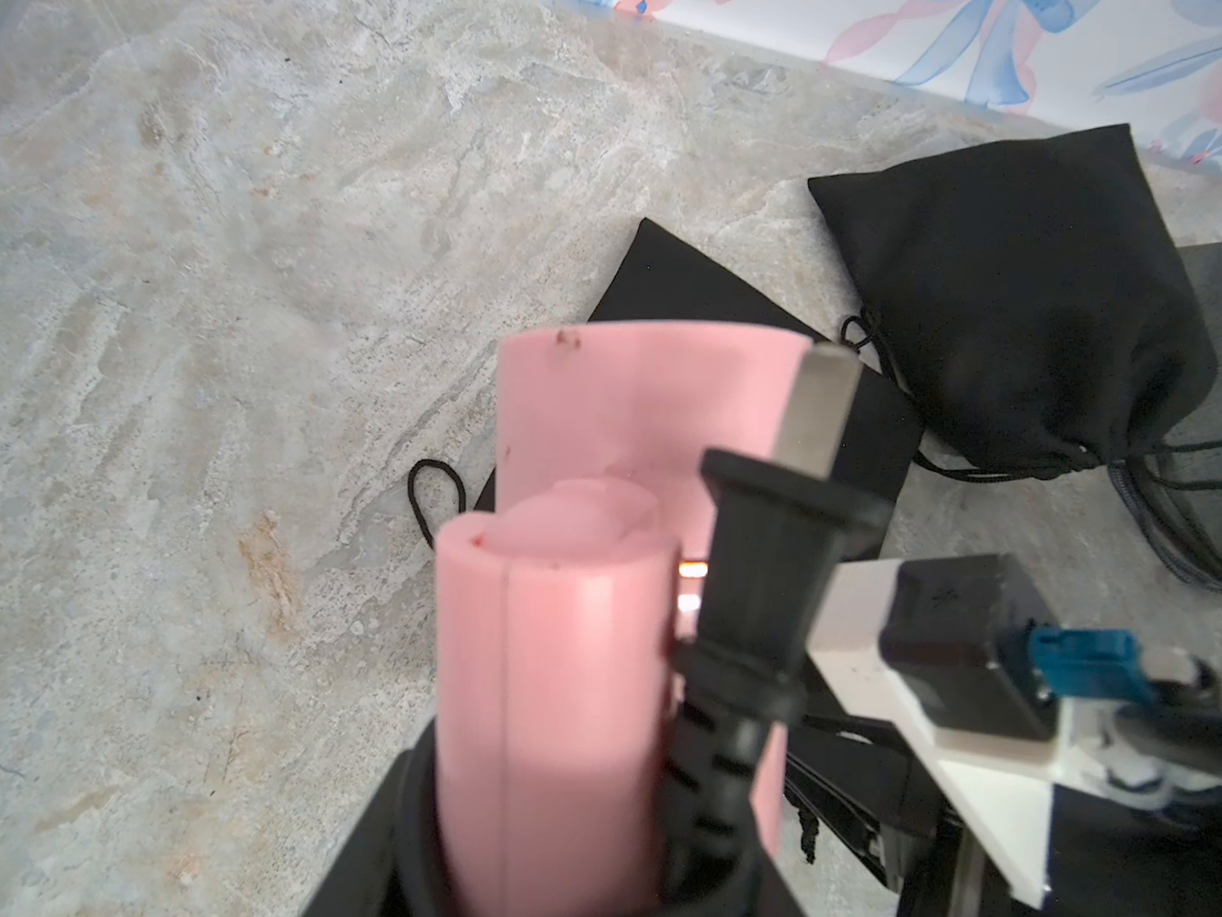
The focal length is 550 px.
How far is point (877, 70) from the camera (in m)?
0.466
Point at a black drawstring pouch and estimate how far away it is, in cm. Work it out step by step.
Pixel: (1008, 250)
Opposite edges: (965, 149), (1090, 468)
Apparent size = √((1090 − 965)² + (468 − 149)²) = 343 px
True size ≈ 19.2 cm
Depth = focal length × true size ÷ apparent size = 550 × 19.2 ÷ 343 = 30.8 cm
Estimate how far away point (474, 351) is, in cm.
31.0
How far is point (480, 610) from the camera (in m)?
0.065
